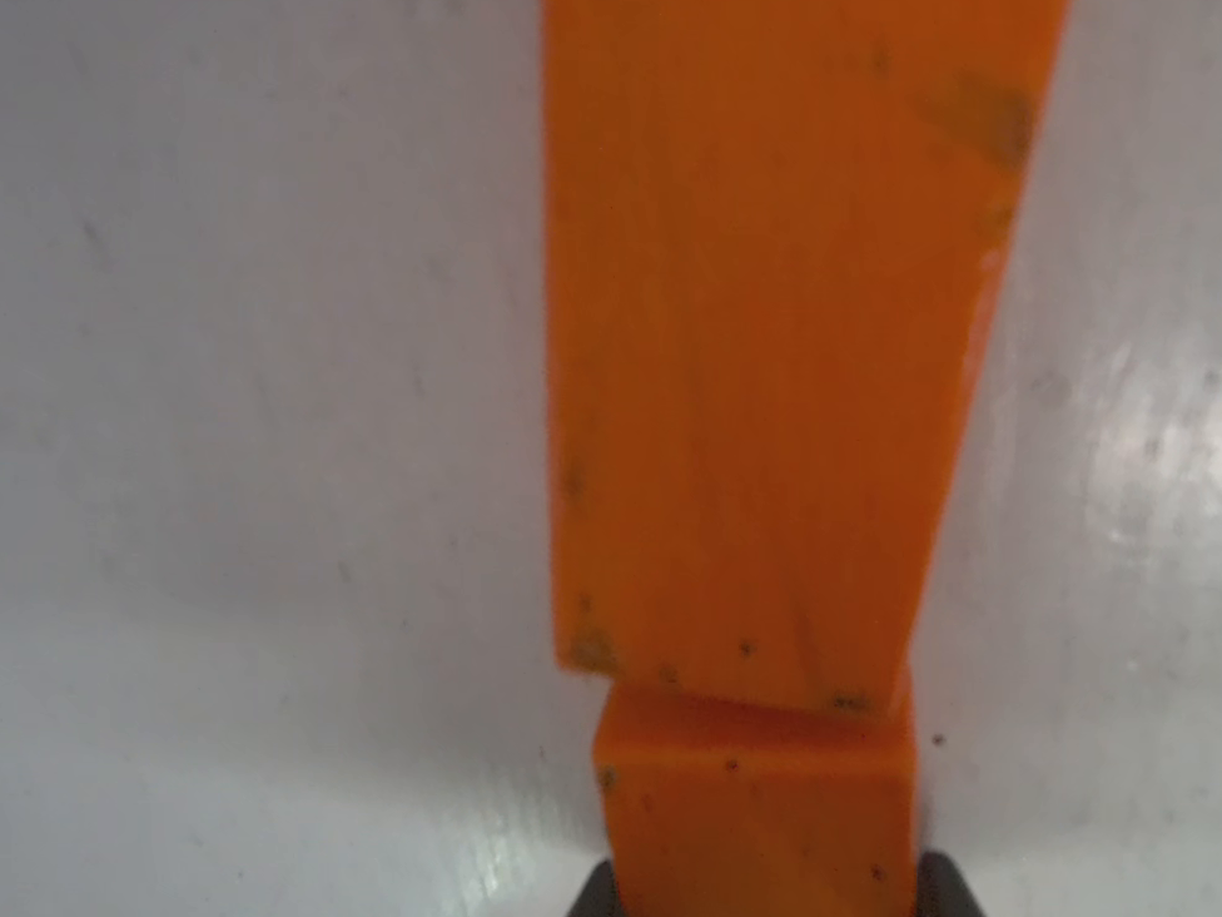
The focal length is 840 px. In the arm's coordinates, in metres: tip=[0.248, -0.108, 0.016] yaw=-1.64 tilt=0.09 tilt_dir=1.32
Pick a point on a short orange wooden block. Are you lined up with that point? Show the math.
Short orange wooden block: at (755, 912)
Spot straight below the gripper: (732, 880)
Error right in the picture ≈ 0.003 m
Error up in the picture ≈ 0.013 m (measured in the arm's xy plane; from this camera angle, the point appears below the landing spot)
Picture right, in the arm's axes = (cos(yaw), sin(yaw)) = (cos(-1.64), sin(-1.64)) = (-0.069, -0.998)
Picture up, in the arm's axes = (-sin(yaw), cos(yaw)) = (0.998, -0.069)
Move = error right × picture right + error up × picture up = 0.003 × (-0.069, -0.998) + 0.013 × (0.998, -0.069) = (0.013, -0.004) m
Goal = tip + move = (0.248, -0.108) + (0.013, -0.004) = (0.261, -0.112) m
Distance to move = √(0.013² + (-0.004)²) = 0.014 m
Lined up (within 0.02 m)? 0.014 < 0.02, so yes
